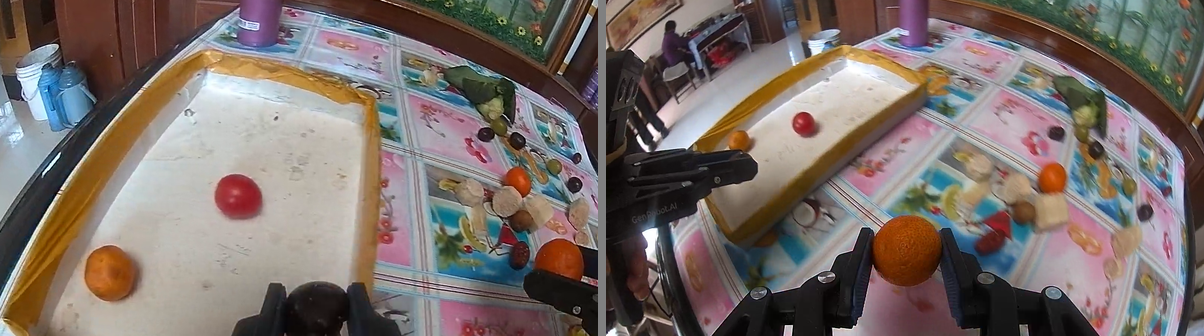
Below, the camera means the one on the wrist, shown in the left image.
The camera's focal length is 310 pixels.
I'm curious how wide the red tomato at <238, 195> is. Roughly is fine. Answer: 32 mm
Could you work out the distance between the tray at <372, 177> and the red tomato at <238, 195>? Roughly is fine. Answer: 95 mm
